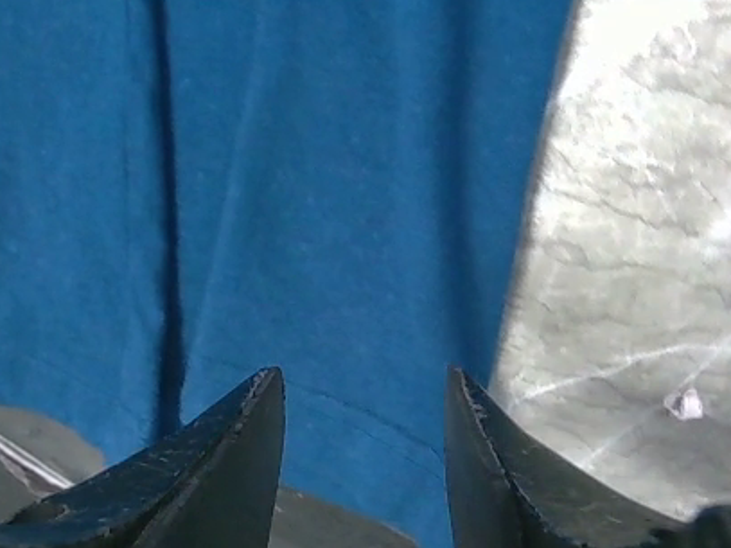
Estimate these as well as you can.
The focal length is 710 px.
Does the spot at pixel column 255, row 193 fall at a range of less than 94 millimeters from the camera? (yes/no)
No.

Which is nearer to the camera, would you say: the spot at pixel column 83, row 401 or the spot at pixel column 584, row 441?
It's the spot at pixel column 584, row 441.

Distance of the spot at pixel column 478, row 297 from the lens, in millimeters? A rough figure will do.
The spot at pixel column 478, row 297 sits about 191 millimeters away.

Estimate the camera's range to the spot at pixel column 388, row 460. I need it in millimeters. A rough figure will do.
213 millimeters.

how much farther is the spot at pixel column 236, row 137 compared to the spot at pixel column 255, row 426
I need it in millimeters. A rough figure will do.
98 millimeters behind.

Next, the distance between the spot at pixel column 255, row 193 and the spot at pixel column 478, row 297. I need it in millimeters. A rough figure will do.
I get 72 millimeters.

